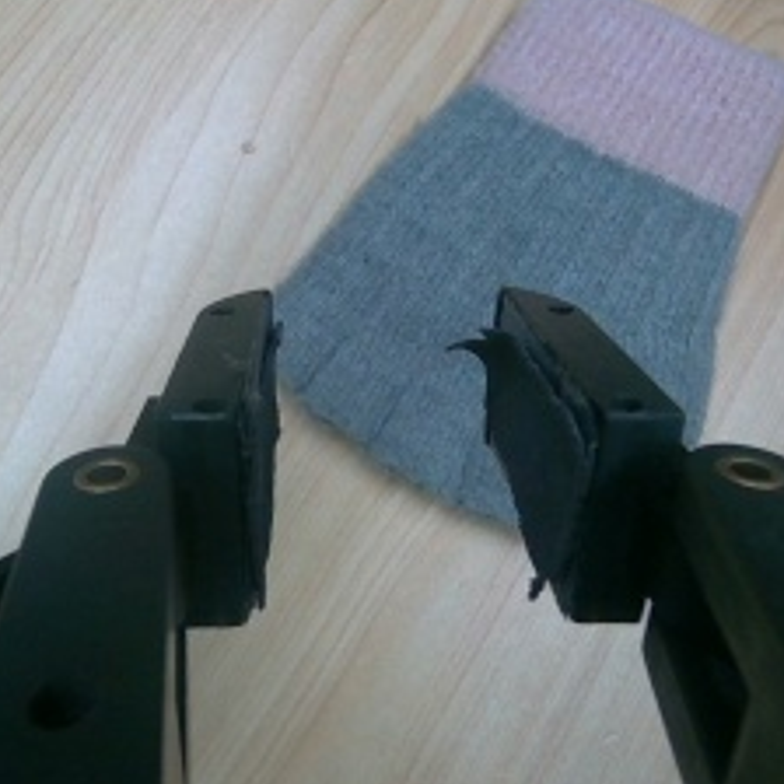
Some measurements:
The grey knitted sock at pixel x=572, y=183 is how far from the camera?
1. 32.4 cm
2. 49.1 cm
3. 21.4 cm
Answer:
3
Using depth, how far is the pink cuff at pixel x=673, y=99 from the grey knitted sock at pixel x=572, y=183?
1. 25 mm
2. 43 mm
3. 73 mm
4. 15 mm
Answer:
2
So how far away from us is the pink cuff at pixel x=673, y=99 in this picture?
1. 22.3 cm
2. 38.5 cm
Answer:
1
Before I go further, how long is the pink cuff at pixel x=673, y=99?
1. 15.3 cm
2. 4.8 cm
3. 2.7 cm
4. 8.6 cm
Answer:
4
